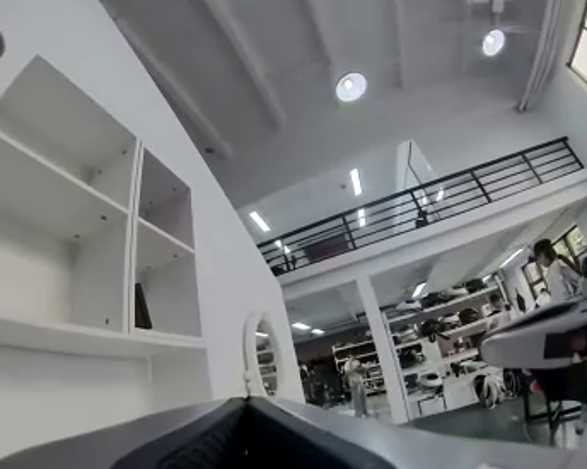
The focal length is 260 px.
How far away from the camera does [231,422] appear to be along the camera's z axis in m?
0.083

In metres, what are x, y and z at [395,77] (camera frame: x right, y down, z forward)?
(2.233, -3.355, 5.177)

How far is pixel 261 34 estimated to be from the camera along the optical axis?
160.25 inches

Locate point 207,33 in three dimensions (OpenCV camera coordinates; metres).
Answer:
(-1.296, -3.502, 3.744)

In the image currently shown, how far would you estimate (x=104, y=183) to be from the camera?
0.671 metres

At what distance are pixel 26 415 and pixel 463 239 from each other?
5.151 m

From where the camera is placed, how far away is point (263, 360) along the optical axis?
173.4 cm

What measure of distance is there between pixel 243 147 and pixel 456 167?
4.484m

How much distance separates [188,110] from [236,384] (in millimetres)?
5087

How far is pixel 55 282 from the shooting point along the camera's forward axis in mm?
488

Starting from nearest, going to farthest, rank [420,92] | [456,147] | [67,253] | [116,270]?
[116,270]
[67,253]
[456,147]
[420,92]

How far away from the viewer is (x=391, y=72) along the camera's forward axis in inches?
199.60

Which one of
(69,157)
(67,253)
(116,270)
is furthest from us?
(69,157)

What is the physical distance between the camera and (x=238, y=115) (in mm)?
5126

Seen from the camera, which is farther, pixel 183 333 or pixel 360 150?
pixel 360 150

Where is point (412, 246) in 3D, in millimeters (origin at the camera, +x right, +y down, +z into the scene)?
(2013, 167, 4316)

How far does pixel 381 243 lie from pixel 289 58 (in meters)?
3.761

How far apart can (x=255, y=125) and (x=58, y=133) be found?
526.7 cm

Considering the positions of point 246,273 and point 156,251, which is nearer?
point 156,251

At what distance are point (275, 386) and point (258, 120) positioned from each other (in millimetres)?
5133

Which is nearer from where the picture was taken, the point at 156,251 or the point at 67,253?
the point at 67,253

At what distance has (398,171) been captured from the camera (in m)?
5.944

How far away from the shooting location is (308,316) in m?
6.218
